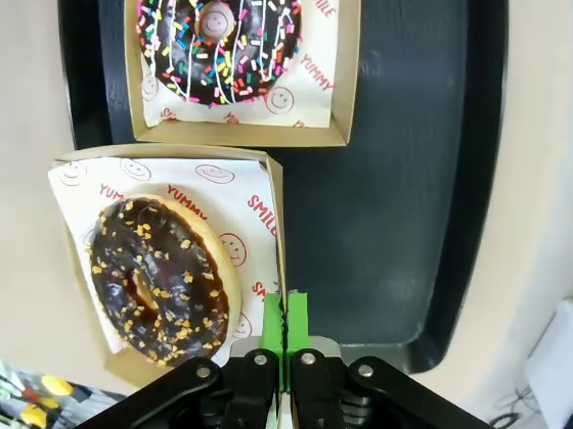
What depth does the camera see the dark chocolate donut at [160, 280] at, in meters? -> About 0.149 m
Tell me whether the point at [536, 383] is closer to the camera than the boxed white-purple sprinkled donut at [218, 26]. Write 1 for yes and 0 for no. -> 0
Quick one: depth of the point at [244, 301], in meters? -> About 0.163 m
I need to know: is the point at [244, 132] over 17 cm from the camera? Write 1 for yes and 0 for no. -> 1
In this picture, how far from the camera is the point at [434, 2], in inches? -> About 7.8 in
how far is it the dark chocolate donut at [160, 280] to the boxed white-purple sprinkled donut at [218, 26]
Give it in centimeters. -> About 13.5 cm
